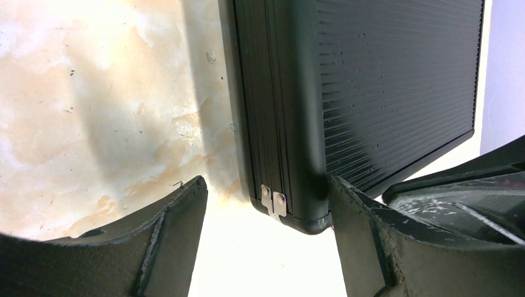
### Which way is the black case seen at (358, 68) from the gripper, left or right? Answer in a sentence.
Compared with the jaws, the black case seen at (358, 68) is off to the right.

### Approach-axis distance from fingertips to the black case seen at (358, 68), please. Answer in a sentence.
Along the tool axis, the black case seen at (358, 68) sits beyond the tool tip by 0.056 meters.

